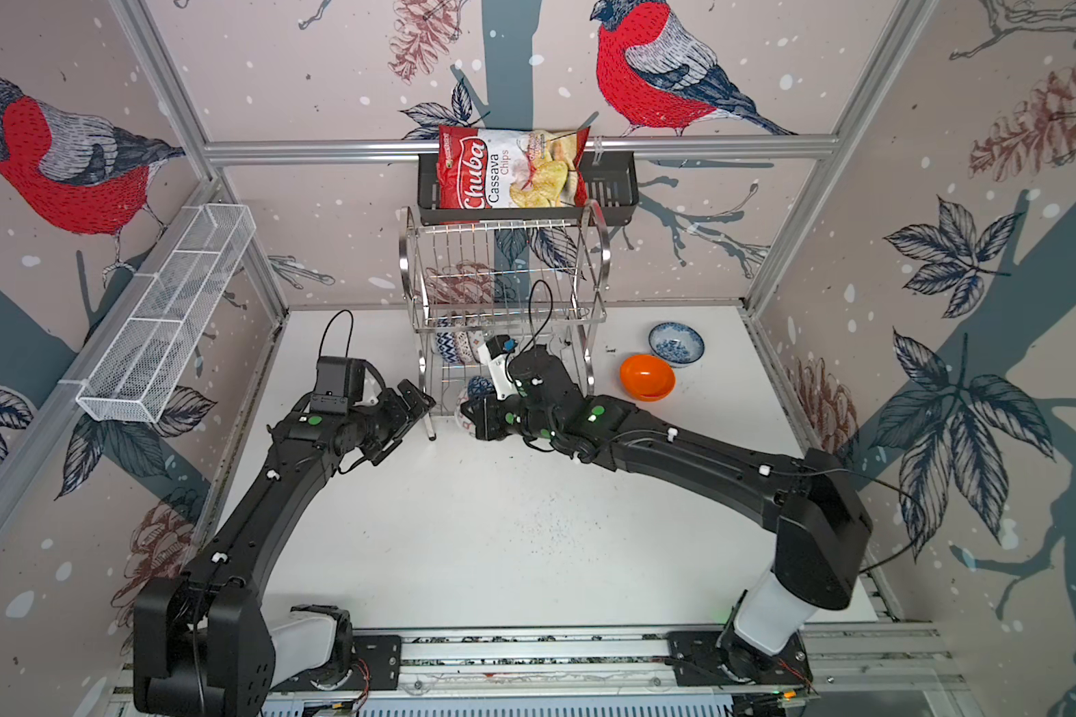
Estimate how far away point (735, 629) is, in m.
0.639
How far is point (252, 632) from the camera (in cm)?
41.1
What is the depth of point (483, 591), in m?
0.821
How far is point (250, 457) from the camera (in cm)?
99.4
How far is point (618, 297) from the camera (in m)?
1.293
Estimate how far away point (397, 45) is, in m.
0.859
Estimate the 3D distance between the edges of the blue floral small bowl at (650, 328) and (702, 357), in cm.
13.0
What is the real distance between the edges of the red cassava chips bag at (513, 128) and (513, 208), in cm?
13.7
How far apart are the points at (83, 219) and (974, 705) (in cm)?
145.3
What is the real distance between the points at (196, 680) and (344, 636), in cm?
28.0
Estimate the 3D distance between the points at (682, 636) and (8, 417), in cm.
95.4
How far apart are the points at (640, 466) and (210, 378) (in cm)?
86.0
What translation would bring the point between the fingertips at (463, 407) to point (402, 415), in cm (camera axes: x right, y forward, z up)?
-8.7, -6.1, -0.6
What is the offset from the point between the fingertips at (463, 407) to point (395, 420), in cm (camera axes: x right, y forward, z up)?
-9.8, -5.7, -1.4
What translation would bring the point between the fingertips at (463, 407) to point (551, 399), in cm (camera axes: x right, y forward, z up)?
12.0, -18.4, 3.1
